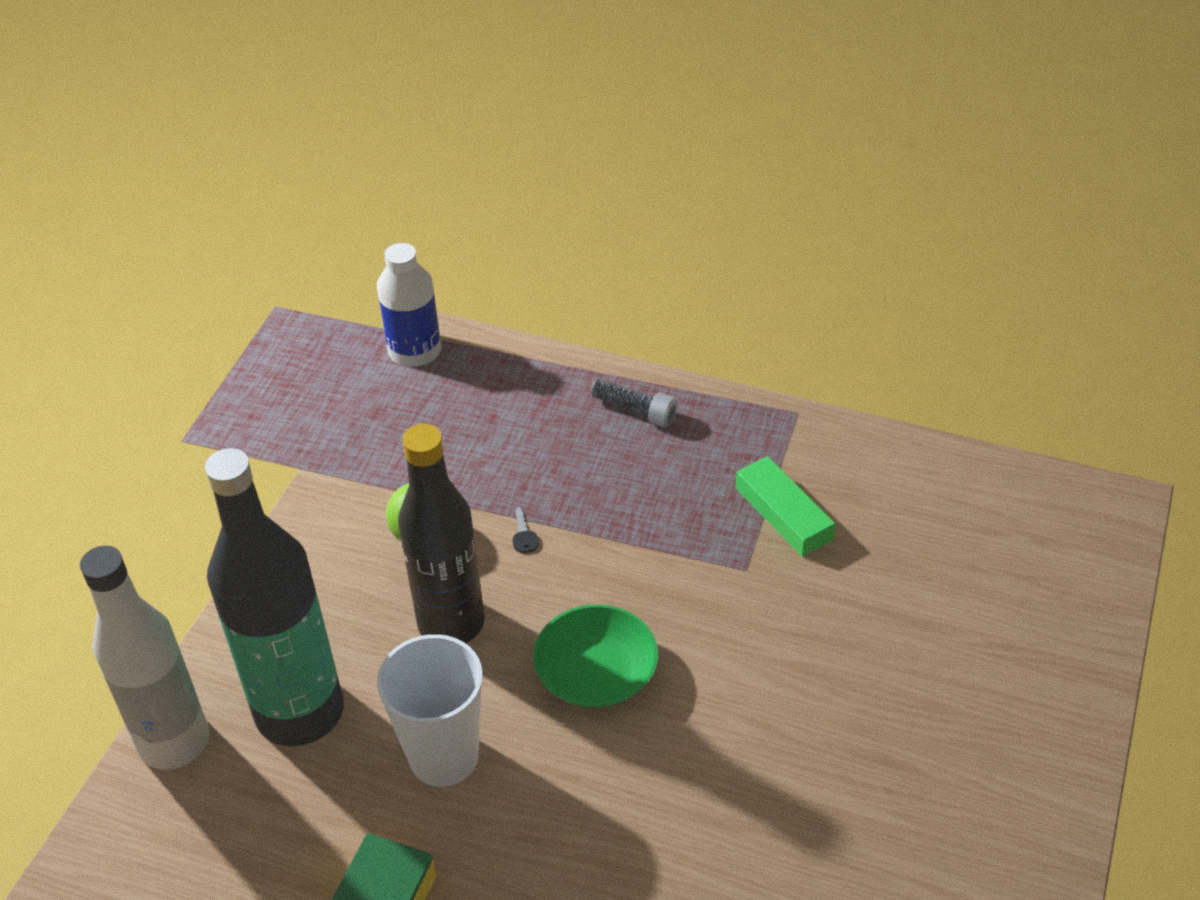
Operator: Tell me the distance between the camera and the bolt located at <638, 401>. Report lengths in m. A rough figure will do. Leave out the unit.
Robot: 1.5
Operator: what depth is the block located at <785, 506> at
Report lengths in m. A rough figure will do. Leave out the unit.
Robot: 1.4
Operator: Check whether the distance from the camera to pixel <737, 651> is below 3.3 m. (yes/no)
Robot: yes
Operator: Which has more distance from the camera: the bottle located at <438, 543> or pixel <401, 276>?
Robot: pixel <401, 276>
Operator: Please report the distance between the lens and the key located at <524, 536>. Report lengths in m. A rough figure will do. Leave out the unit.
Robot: 1.4
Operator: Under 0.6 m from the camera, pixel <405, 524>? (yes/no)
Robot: no
